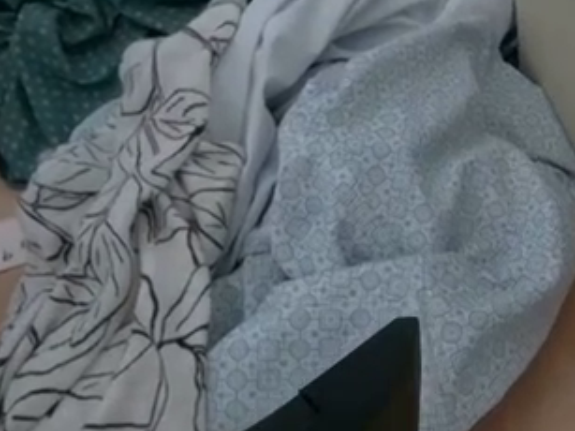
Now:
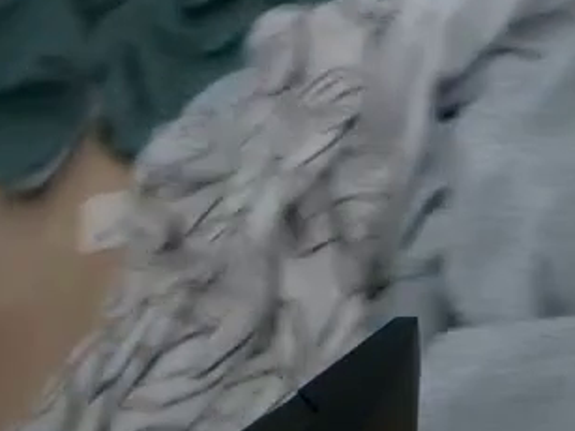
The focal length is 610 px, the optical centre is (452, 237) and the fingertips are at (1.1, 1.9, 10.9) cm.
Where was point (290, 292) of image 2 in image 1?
[150, 271]
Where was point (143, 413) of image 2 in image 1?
[31, 380]
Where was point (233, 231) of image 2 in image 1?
[96, 226]
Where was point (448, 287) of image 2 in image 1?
[275, 252]
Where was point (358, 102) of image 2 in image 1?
[204, 113]
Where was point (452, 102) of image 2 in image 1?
[285, 107]
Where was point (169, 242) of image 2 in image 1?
[62, 249]
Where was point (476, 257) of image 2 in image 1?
[292, 226]
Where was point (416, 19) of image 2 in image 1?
[252, 41]
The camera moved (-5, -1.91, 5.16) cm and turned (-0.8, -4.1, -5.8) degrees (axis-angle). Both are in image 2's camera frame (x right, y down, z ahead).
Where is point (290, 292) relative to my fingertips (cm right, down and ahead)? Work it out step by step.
Same point in image 1: (150, 271)
Lens distortion: small
Corrected for the turn = (150, 271) rotated by (0.8, 4.1, 5.8) degrees = (201, 234)
Disparity in x = 201 - 290 = -89 px
Pixels from centre = 201 - 452 = -251 px
Depth = (focal length · move right - pixels from centre · move ahead) / disparity = (610 · (-5) - (-251) · 5.16) / (-89) = (-3050 - (-1295.16)) / (-89) = -1754.84 / (-89) = 19.7 cm
Right of the camera = (x - centre x) · depth / focal length = (290 - 452) · 19.7 / 610 = -5.2 cm
Down from the camera = (y - centre y) · depth / focal length = (292 - 237) · 19.7 / 610 = 1.8 cm
Offset = (right, down, depth) - fingertips = (-5.2, 1.8, 19.7) - (1.1, 1.9, 10.9) = (-6.3, -0.1, 8.8) cm
Would closing now pinch that exact spot? no
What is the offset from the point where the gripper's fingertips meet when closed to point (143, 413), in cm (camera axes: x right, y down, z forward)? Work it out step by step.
Same point in image 1: (31, 380)
Lens distortion: small
Corrected for the turn = (31, 380) rotated by (0.8, 4.1, 5.8) degrees = (82, 326)
Disparity in y = 326 - 413 = -87 px
Pixels from centre = 326 - 237 = 89 px
Depth = (focal length · move down - pixels from centre · move ahead) / disparity = (610 · (-1.91) - 89 · 5.16) / (-87) = (-1165.1 - 459.24) / (-87) = -1624.34 / (-87) = 18.7 cm
Right of the camera = (x - centre x) · depth / focal length = (143 - 452) · 18.7 / 610 = -9.5 cm
Down from the camera = (y - centre y) · depth / focal length = (413 - 237) · 18.7 / 610 = 5.4 cm
Offset = (right, down, depth) - fingertips = (-9.5, 5.4, 18.7) - (1.1, 1.9, 10.9) = (-10.6, 3.5, 7.8) cm
Would closing now pinch that exact spot? no
